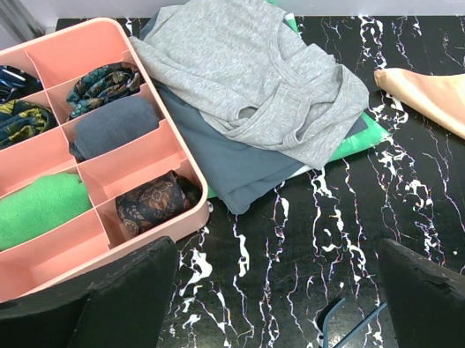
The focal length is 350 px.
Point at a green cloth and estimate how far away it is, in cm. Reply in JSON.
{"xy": [56, 198], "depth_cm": 35.6}
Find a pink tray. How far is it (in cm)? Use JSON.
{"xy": [93, 239], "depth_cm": 41.7}
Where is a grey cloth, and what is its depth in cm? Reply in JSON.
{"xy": [224, 49], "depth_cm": 47.1}
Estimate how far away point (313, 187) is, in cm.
46.4
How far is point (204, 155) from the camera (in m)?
0.425
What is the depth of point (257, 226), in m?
0.441
